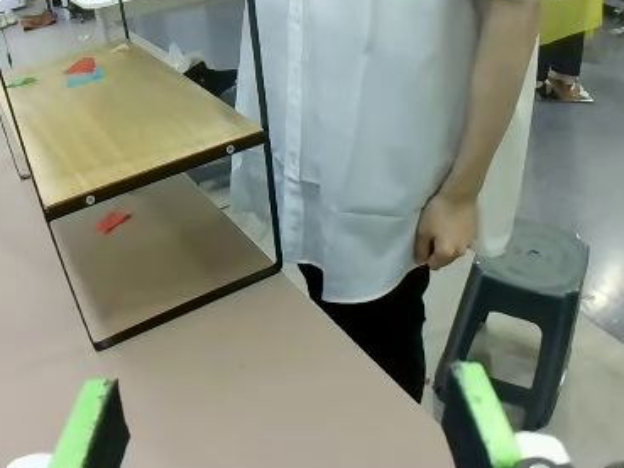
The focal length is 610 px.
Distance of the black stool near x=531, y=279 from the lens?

1242 millimetres

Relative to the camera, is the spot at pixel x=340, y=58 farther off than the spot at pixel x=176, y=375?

Yes

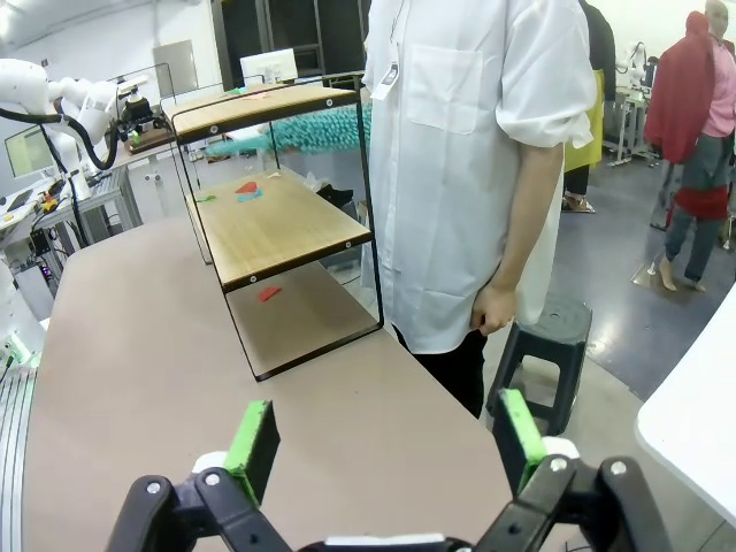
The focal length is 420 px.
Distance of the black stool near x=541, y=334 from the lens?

1200 millimetres

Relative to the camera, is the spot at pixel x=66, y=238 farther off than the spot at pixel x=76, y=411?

Yes

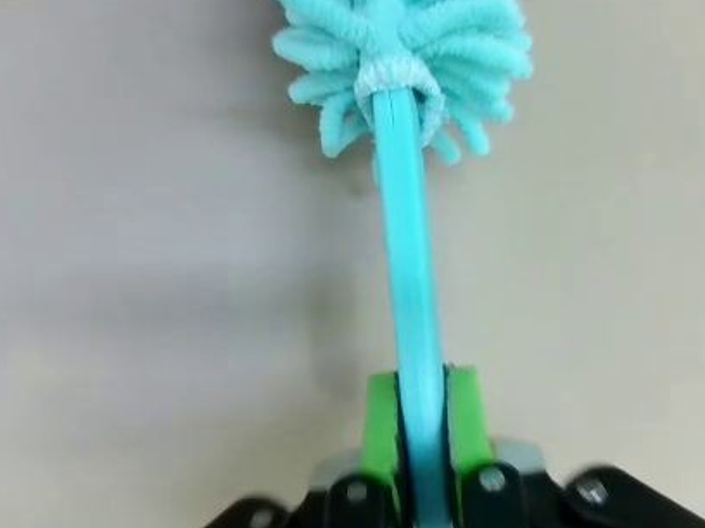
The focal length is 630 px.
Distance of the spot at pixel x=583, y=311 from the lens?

245 millimetres

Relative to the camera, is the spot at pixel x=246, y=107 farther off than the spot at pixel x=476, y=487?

Yes

